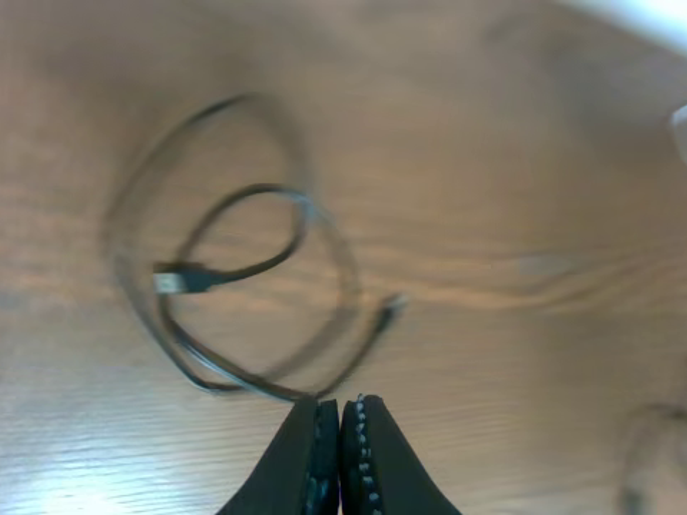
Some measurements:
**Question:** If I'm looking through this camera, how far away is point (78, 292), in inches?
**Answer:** In camera coordinates, point (78, 292) has a depth of 10.7 in.

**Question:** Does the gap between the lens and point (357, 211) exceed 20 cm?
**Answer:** yep

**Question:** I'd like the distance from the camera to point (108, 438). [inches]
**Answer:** The distance between the lens and point (108, 438) is 10.6 in.

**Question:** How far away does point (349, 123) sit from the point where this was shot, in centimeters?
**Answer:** Measured from the camera, point (349, 123) is 36.5 cm away.

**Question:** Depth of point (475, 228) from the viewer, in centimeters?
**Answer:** The z-distance from the camera to point (475, 228) is 41.0 cm.

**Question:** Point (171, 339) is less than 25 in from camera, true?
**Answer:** yep

